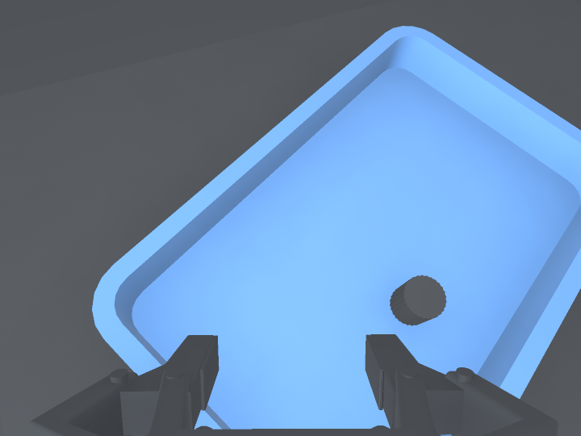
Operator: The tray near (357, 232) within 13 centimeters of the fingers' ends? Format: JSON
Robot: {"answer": true}
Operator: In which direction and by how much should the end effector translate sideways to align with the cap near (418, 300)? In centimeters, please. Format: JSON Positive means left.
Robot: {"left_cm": -5.0}
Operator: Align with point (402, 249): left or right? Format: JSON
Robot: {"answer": "right"}
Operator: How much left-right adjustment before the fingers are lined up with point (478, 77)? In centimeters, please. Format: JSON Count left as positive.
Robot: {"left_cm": -9.7}
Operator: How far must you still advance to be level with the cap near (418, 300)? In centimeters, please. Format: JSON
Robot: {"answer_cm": 2.1}
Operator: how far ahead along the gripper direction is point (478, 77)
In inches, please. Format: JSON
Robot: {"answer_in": 3.3}
